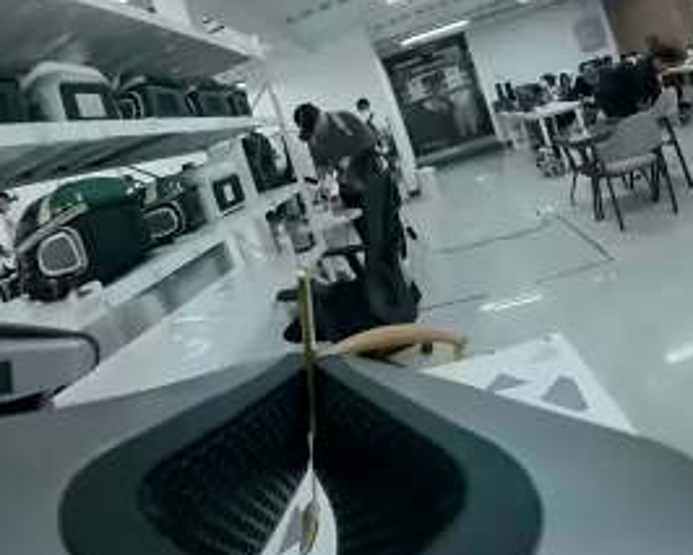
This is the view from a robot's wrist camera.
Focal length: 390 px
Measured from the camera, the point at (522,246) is 280.3 centimetres away.
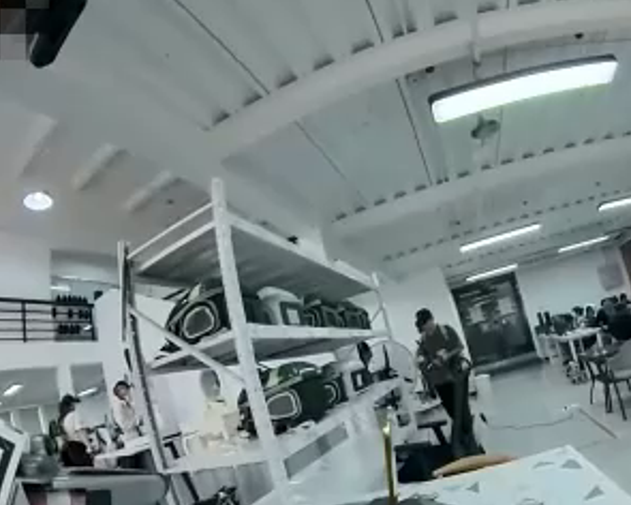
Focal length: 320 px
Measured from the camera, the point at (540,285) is 445.9 centimetres away.
